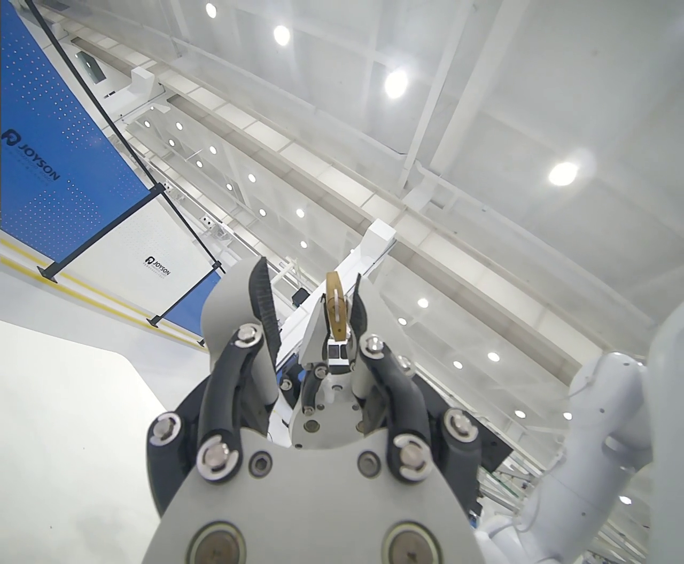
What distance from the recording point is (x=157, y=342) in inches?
108.23

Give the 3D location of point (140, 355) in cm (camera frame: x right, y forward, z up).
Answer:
(-160.4, 218.1, -62.4)

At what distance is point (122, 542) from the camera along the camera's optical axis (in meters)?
0.24

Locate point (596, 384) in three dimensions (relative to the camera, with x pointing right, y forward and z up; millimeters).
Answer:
(386, 330, -140)

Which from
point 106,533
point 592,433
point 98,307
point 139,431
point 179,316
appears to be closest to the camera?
point 106,533

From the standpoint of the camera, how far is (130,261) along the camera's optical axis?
237.3cm

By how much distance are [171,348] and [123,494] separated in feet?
10.09

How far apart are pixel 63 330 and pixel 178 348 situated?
67.02 inches

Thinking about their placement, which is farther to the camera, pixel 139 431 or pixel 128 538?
pixel 139 431

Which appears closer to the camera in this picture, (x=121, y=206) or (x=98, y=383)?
(x=98, y=383)

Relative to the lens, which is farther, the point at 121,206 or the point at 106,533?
the point at 121,206

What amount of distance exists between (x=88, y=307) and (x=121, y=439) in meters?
2.30

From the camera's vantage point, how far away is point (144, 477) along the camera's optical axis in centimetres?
35.2

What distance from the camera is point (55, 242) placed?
175.4 centimetres

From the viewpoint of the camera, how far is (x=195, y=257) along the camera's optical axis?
300.9 centimetres

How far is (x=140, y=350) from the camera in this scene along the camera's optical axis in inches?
88.75

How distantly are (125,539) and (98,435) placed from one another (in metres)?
0.15

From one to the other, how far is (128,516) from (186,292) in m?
3.41

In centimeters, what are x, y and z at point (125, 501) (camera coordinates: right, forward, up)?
(-25.0, 29.4, -27.4)

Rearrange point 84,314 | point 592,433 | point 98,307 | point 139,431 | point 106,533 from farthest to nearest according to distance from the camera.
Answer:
1. point 98,307
2. point 84,314
3. point 139,431
4. point 592,433
5. point 106,533

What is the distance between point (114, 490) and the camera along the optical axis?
0.29 metres

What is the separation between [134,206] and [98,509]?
2.43 m

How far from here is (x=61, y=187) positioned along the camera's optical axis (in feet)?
5.16
